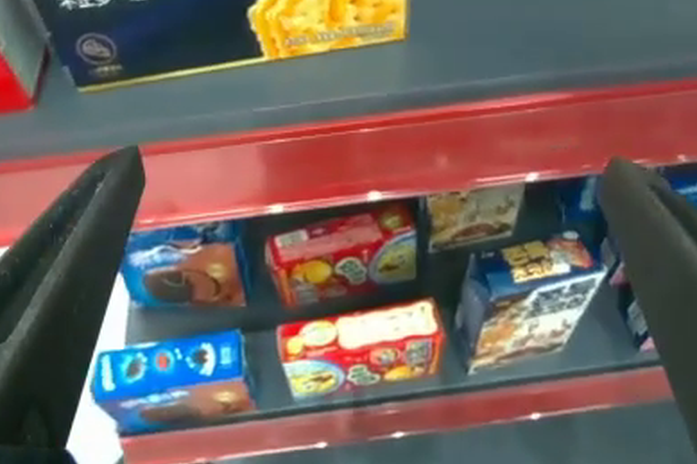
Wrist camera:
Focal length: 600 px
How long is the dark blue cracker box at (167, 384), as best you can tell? Roughly 13.3 centimetres.
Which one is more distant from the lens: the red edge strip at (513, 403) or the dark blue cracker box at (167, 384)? The red edge strip is the farther one.
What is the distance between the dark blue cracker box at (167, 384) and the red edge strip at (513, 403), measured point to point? Roughly 34.7 centimetres.
